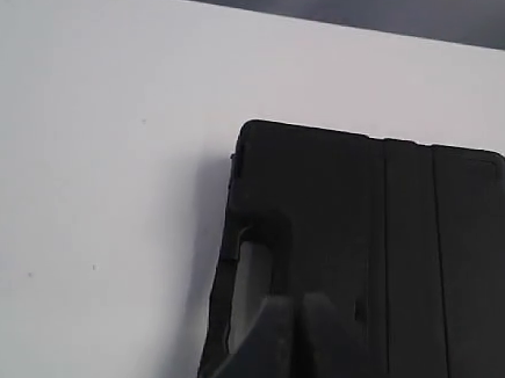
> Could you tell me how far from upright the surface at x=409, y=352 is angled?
89°
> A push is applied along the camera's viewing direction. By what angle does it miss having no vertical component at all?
58°
